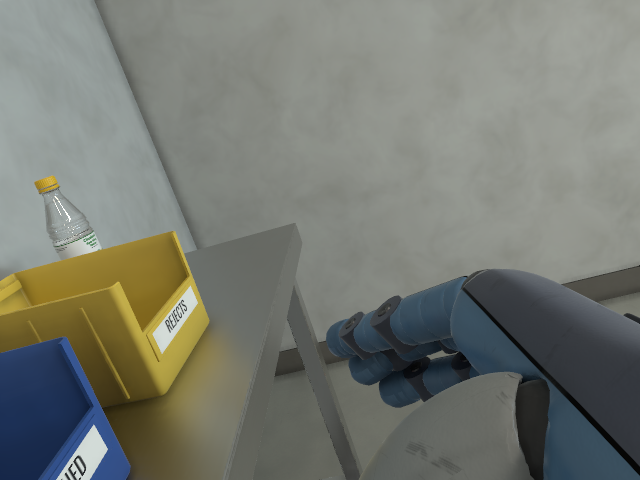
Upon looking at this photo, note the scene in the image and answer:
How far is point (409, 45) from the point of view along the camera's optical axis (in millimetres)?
1482

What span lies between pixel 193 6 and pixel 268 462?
4.626 feet

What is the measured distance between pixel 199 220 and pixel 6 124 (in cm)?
78.4

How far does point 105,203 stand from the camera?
4.069ft

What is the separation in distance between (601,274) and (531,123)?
24.15 inches

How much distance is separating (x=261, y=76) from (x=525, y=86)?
0.826 meters

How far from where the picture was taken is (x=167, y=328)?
502mm

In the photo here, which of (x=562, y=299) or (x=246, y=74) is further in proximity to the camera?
(x=246, y=74)

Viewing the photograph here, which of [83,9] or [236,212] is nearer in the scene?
[83,9]

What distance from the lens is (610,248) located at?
1.680 m

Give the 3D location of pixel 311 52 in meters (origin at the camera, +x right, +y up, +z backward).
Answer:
(-0.026, 0.581, -1.500)

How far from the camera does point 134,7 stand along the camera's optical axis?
1.476 m

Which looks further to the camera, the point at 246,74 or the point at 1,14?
the point at 246,74

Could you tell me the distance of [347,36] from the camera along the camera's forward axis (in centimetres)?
148.0

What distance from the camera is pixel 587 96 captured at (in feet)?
4.959

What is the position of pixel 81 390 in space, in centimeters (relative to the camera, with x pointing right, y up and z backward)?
(-17.6, -11.1, -35.7)

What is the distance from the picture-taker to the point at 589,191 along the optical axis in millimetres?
1615

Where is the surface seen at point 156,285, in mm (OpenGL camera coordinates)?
(-202, -56, -597)

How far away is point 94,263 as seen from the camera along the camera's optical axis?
1.956 feet

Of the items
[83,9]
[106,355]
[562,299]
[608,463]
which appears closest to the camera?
[608,463]

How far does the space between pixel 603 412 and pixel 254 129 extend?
1595 mm

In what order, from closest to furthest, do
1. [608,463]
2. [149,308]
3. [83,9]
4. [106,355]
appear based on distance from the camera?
[608,463], [106,355], [149,308], [83,9]

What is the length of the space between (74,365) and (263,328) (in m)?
0.228
